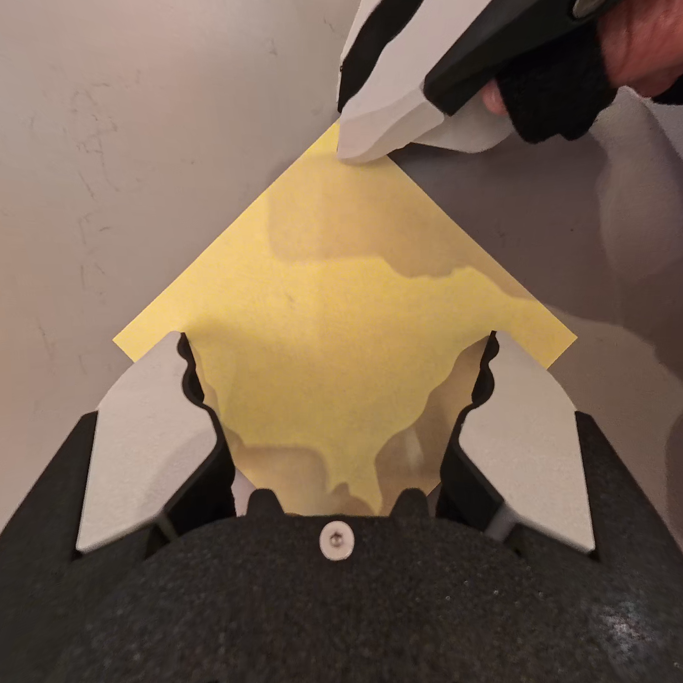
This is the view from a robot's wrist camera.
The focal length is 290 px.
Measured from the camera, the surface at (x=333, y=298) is 13.6 centimeters away.
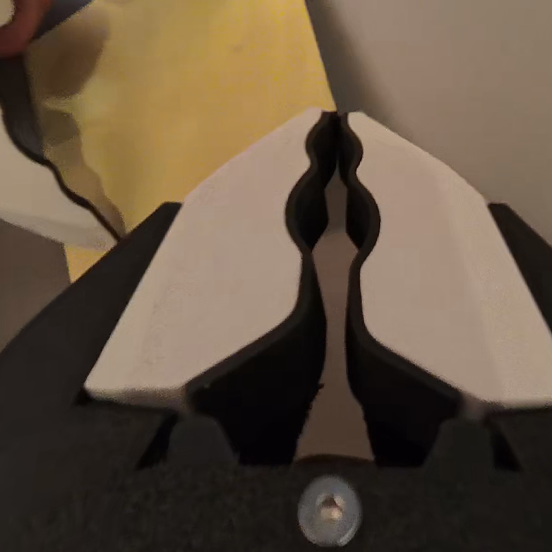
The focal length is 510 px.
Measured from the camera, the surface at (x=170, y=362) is 7.3 centimeters away.
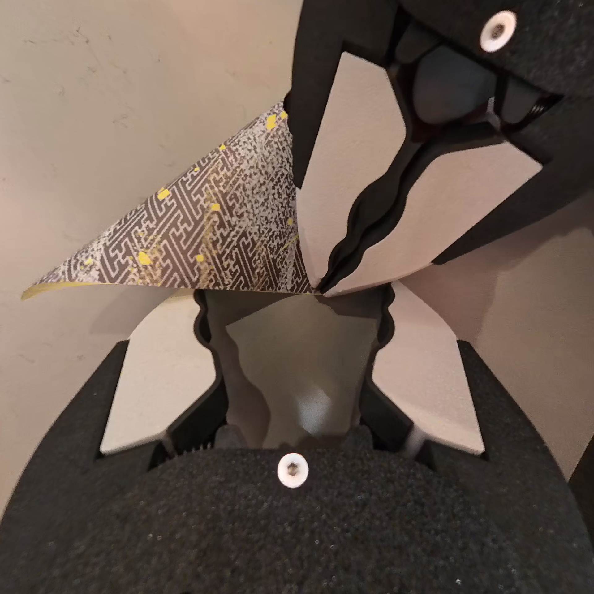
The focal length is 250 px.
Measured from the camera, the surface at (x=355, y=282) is 11.4 centimeters away.
